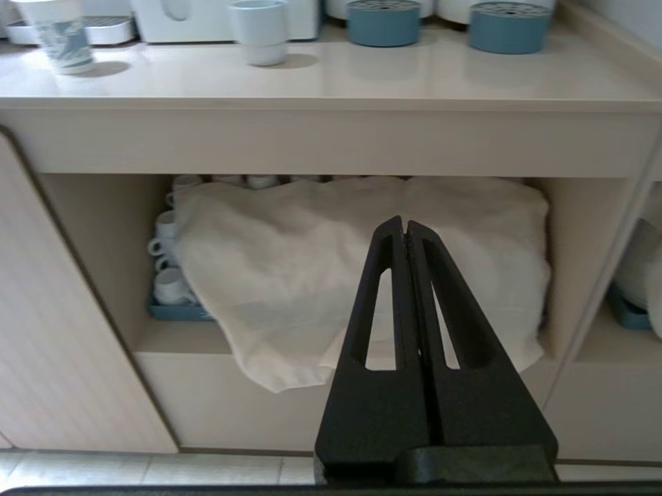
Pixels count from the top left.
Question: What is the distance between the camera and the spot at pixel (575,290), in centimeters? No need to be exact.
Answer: 73 centimeters

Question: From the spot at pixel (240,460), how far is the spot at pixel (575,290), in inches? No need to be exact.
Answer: 34 inches

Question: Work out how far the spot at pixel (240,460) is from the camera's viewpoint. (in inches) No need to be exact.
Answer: 44 inches

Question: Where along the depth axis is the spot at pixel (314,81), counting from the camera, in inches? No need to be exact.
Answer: 23 inches

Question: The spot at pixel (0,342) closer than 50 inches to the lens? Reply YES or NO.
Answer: YES

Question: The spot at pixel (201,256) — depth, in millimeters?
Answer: 876 millimeters

